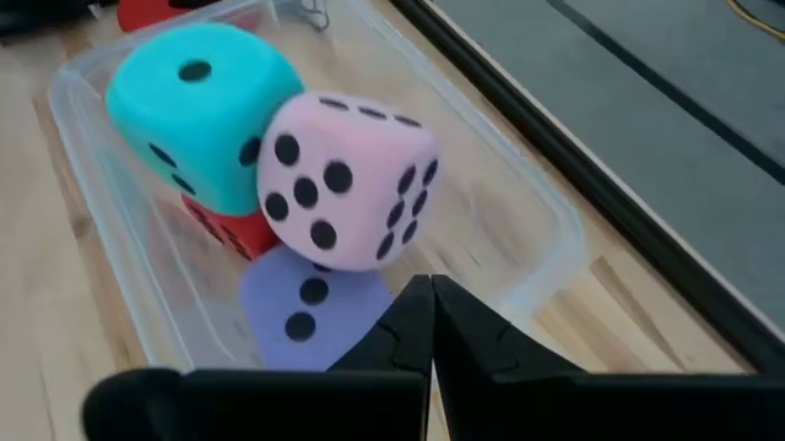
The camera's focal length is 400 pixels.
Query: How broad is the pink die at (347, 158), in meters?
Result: 0.096 meters
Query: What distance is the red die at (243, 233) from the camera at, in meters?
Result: 0.263 meters
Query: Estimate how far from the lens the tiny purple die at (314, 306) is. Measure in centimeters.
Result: 22.9 centimeters
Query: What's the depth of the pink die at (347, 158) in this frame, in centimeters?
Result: 18.7 centimeters
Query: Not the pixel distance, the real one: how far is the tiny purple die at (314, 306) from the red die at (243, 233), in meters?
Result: 0.076 meters
